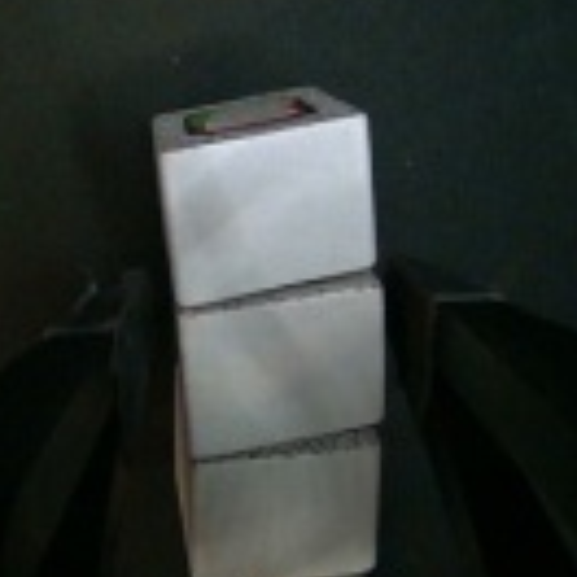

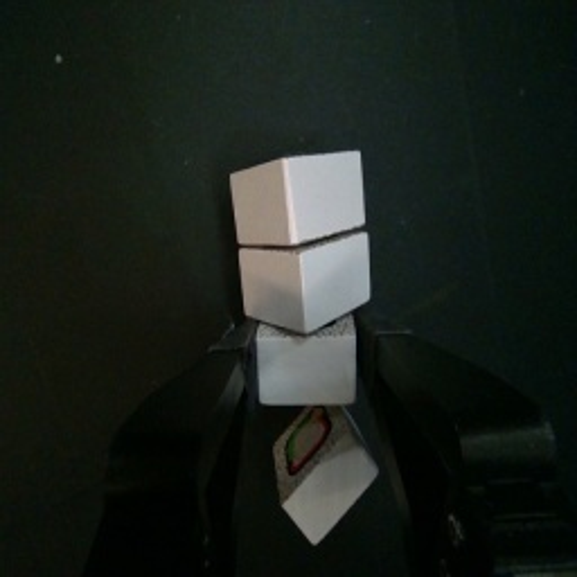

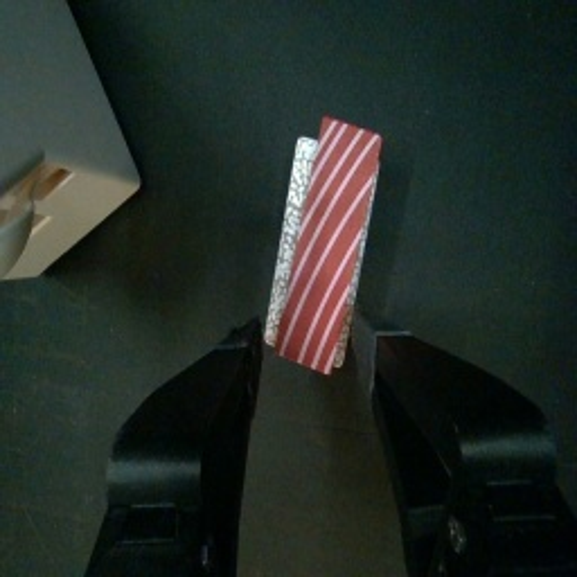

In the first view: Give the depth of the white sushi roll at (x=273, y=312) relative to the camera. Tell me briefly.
Somewhere near 119 millimeters.

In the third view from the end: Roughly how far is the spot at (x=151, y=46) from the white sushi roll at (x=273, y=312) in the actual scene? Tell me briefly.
About 53 millimeters.

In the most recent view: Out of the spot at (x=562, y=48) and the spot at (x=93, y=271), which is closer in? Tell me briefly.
The nearer one is the spot at (x=562, y=48).

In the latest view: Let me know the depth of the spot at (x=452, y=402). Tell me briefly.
Approximately 78 millimeters.

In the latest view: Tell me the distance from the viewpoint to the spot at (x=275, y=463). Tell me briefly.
Estimated at 185 millimeters.

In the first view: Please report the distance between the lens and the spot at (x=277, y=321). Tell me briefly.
Looks like 119 millimeters.

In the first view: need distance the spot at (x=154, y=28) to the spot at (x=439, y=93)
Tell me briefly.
Estimated: 64 millimeters.

